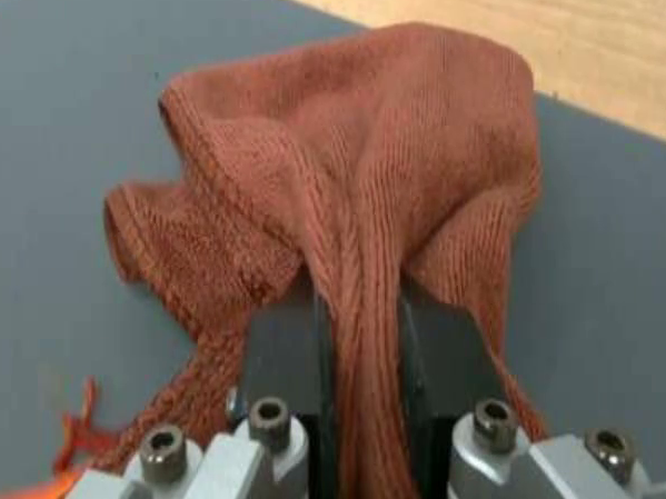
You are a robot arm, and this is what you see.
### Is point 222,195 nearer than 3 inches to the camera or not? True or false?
false

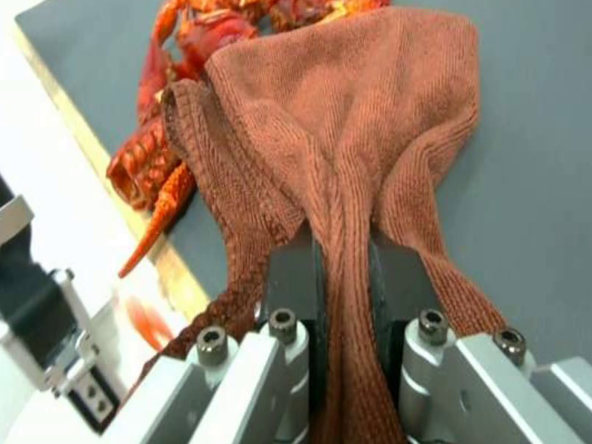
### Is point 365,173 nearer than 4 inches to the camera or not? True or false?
false

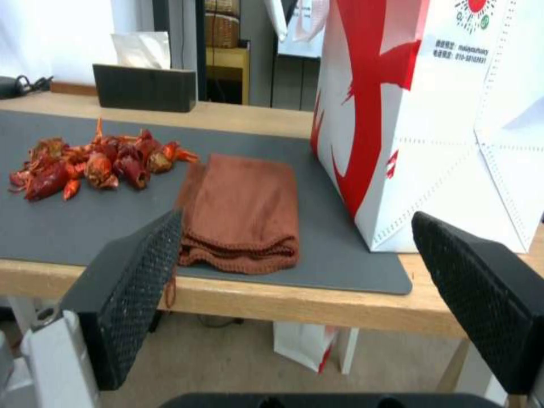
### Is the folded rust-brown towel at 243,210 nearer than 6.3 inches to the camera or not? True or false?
false

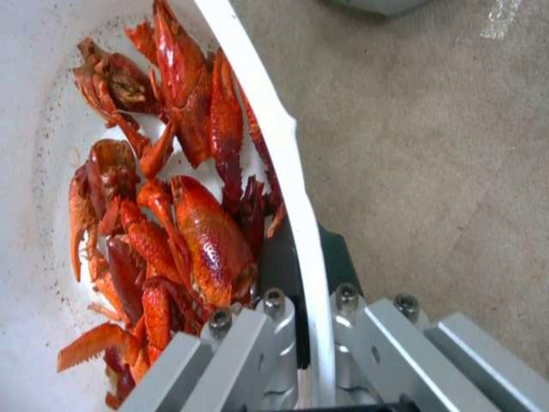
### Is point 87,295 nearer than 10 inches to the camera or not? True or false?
true

